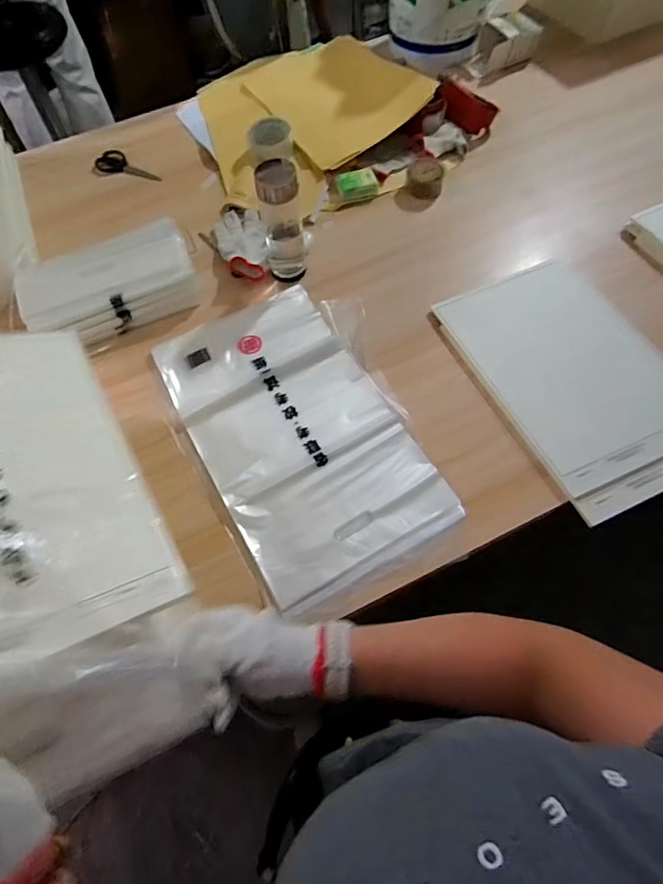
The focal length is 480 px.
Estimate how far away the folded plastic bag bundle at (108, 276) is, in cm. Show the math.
Edges: (21, 321), (192, 259)
Physical size: about 31.3 cm
Size in pixels = sqrt((192 - 21)^2 + (321 - 259)^2) = 182 px
Distance = focal length * physical size / size in pixels = 480 * 31.3 / 182 = 82.5 cm
